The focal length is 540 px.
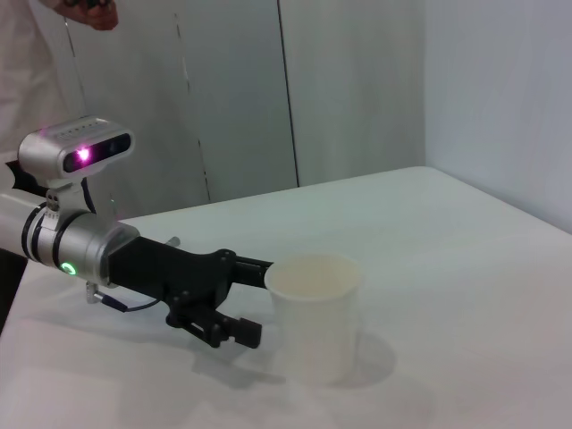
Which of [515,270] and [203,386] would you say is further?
[515,270]

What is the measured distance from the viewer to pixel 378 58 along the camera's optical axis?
114.7 centimetres

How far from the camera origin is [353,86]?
1.272 m

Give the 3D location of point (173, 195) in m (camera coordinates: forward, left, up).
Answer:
(1.781, 0.389, 0.068)

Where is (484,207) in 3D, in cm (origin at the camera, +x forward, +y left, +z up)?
(71.7, -25.4, 1.1)

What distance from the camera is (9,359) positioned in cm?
48.2

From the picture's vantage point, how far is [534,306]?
0.499 metres

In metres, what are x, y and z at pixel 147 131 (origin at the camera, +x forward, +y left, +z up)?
(1.676, 0.445, 0.259)

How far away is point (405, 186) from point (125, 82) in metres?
1.085

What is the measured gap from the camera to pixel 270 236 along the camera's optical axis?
2.236ft

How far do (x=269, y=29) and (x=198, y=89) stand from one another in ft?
0.910

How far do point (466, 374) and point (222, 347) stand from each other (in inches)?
7.91

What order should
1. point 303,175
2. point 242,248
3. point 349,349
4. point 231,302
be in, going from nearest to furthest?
point 349,349, point 231,302, point 242,248, point 303,175

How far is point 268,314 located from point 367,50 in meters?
0.822

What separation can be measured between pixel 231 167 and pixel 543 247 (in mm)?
1279

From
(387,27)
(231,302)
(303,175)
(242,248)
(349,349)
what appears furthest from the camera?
(303,175)

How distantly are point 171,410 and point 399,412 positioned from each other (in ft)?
0.547

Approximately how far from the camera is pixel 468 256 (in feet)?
1.959

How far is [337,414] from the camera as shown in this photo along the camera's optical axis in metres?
0.386

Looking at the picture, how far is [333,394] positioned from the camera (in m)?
0.405

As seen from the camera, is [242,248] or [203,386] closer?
[203,386]

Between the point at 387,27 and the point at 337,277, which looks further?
the point at 387,27

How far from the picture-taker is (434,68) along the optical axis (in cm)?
83.1
